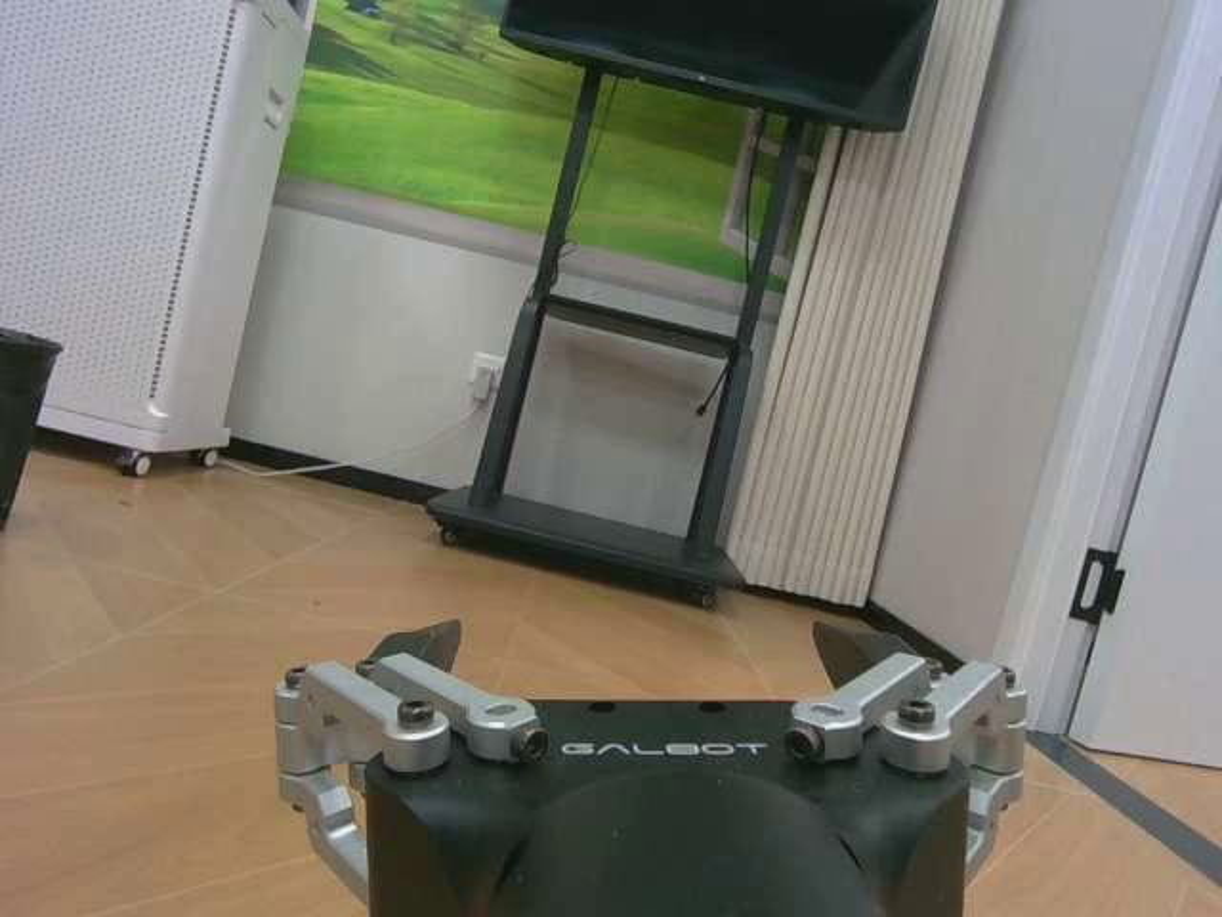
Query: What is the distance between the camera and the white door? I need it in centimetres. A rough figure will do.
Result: about 126 centimetres
